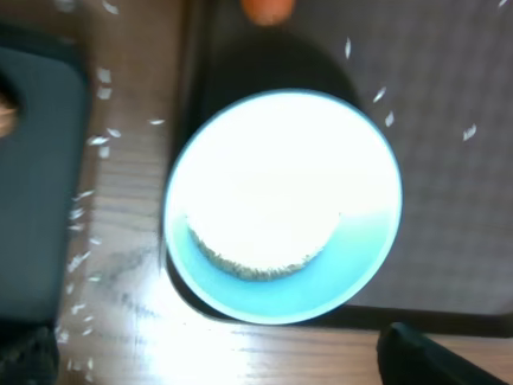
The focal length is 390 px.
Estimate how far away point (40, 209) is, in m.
0.22
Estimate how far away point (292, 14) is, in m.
0.21
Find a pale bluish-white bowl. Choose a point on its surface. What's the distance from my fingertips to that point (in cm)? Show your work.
Where the fingertips would meet: pixel (214, 345), depth ≈ 9.5 cm
Pale bluish-white bowl: pixel (290, 299), depth ≈ 22.0 cm
Ahead = object depth − fingertip depth = 22.0 − 9.5 = 12.5 cm
Right of the fingertips ≈ 4.2 cm
Down from the fingertips ≈ 1.8 cm
Total distance = √(ahead² + right² + down²) = √(12.5² + 4.2² + 1.8²) = 13.3 cm
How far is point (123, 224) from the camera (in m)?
0.23
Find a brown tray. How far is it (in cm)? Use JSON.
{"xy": [480, 275], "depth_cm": 27.4}
